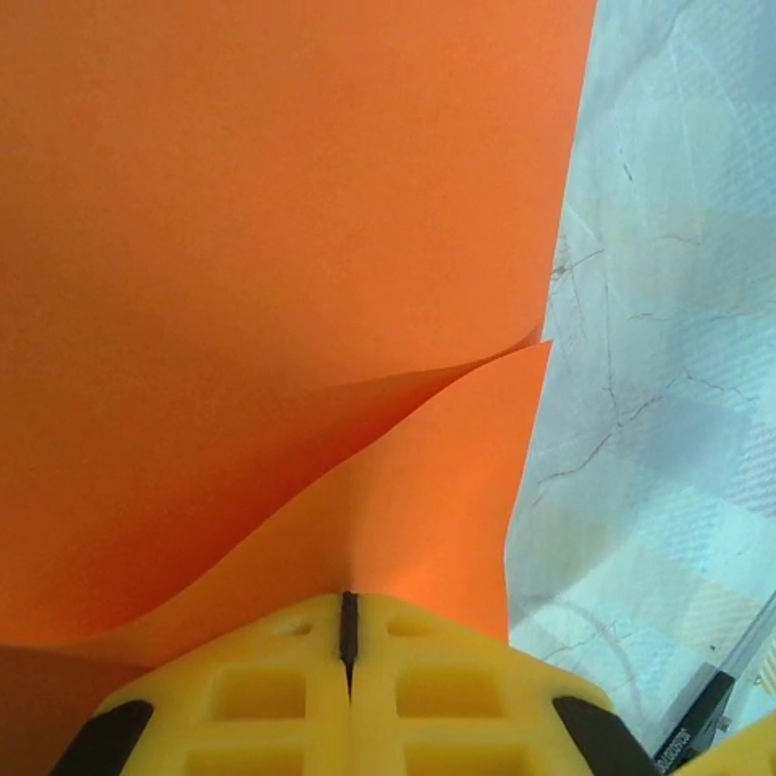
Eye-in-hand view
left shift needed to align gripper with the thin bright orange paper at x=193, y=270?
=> Yes.
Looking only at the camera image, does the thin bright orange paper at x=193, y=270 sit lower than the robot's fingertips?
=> No.
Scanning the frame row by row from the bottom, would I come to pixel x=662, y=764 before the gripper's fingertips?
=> Yes.
